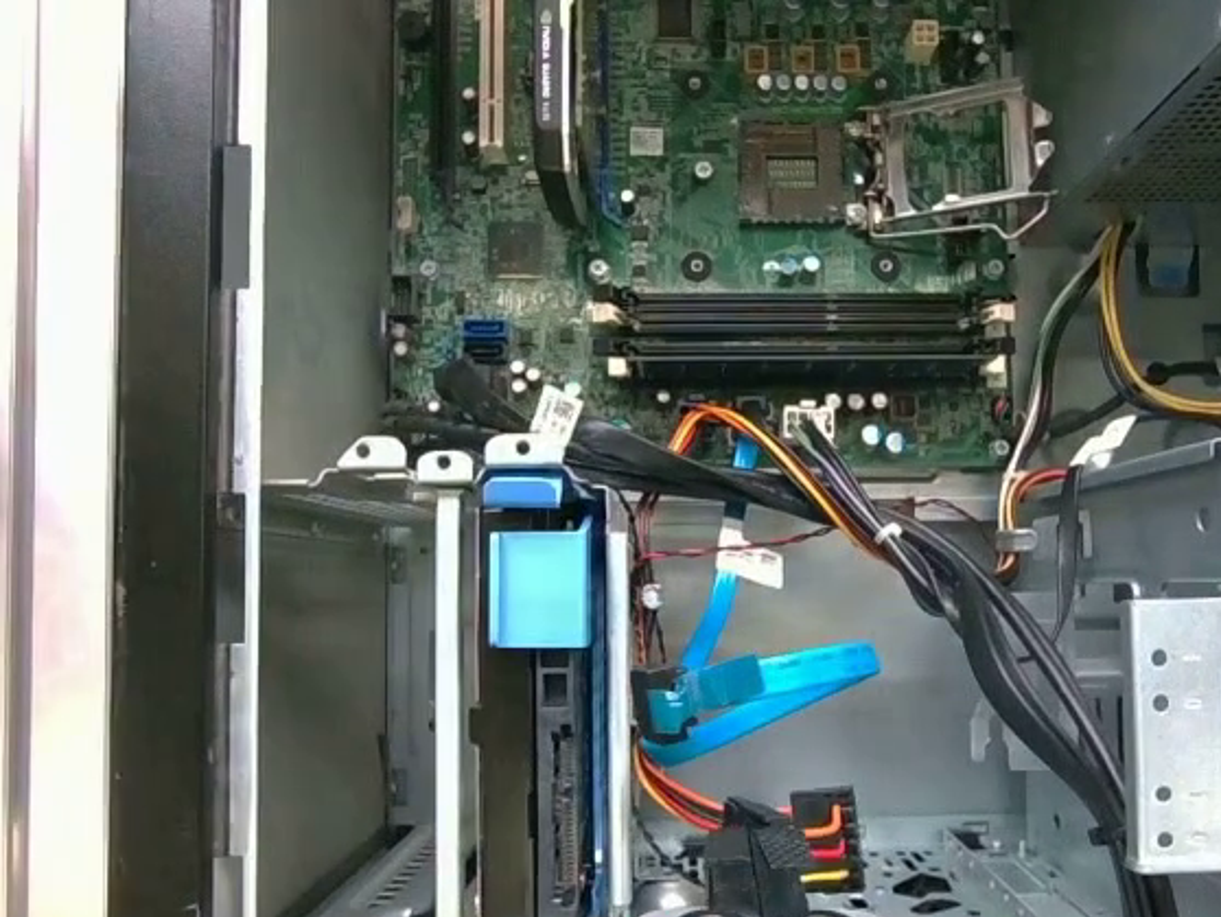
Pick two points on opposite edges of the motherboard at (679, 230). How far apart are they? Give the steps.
Physical size ≈ 24.0 cm
Edge pixels: (395, 223), (1007, 240)
Size in pixels = √((1007 − 395)² + (240 − 223)²) = 612 px
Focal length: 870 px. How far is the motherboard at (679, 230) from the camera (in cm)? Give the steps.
Distance from the camera = focal length × physical size ÷ size in pixels = 870 × 24.0 ÷ 612 = 34.1 cm
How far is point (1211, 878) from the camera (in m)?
0.21
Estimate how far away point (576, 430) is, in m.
0.27
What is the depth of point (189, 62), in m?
0.18
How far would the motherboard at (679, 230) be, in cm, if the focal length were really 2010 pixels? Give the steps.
Distance from the camera = focal length × physical size ÷ size in pixels = 2010 × 24.0 ÷ 612 = 78.8 cm
